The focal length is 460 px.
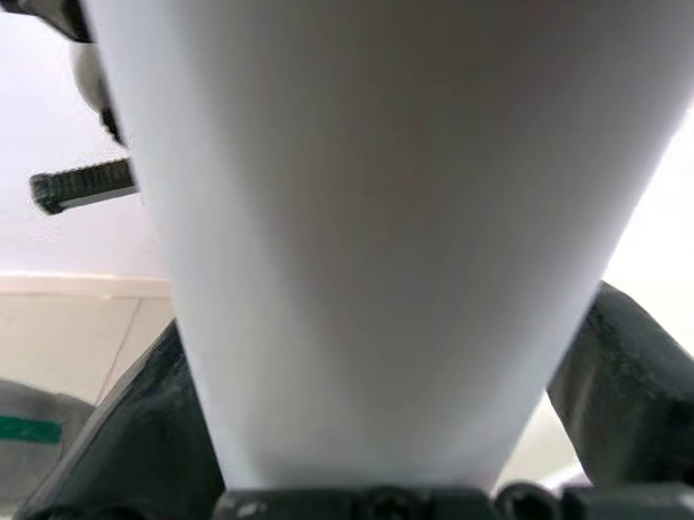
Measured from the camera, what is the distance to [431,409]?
0.198 ft

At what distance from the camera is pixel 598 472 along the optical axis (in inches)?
2.73

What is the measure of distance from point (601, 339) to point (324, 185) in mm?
50

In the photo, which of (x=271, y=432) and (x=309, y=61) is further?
(x=271, y=432)

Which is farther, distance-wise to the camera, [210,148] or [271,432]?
[271,432]

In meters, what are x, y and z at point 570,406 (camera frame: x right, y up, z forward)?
(0.037, -0.024, 0.076)

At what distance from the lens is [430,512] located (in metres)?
0.055

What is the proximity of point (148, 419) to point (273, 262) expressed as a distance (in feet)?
0.117

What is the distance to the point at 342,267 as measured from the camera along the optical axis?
49mm

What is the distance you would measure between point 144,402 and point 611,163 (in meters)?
0.068

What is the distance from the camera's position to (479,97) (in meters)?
0.039

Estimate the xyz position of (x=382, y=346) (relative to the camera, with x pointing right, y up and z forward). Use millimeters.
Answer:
(4, -10, 54)

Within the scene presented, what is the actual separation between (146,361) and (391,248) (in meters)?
0.048

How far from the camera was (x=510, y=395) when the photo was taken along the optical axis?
63 mm

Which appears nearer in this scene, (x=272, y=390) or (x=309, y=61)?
(x=309, y=61)

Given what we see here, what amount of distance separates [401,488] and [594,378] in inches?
1.34

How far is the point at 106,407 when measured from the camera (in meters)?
0.068

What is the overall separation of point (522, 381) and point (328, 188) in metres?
0.039

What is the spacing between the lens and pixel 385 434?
0.063 m

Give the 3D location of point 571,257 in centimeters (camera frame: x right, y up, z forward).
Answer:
(2.5, 0.0, 5.1)

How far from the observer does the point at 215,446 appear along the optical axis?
2.89 inches
